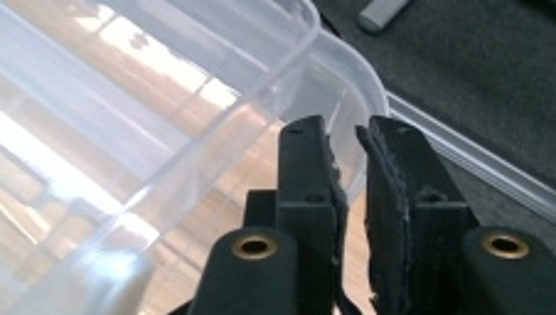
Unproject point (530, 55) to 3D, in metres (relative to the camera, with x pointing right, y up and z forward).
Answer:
(0.666, 0.269, 1.364)

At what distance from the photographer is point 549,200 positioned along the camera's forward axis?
3.750 ft

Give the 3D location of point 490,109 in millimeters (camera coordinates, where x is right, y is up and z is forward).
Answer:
(510, 115, 1252)

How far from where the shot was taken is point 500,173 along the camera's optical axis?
3.819 ft

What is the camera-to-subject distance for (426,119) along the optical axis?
1212mm

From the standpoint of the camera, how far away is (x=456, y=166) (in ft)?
3.809

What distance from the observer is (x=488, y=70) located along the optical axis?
131.7 centimetres

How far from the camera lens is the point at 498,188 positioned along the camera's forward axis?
1146 mm

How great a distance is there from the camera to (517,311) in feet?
0.197

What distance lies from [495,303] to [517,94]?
1361 millimetres

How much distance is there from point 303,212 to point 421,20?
139.8cm

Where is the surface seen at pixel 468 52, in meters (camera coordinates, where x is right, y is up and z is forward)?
(0.491, 0.269, 1.339)

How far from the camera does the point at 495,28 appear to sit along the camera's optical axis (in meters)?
1.399

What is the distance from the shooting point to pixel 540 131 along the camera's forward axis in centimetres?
123.5

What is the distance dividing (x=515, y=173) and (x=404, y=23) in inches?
18.75

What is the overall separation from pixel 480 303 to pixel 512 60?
143.3cm
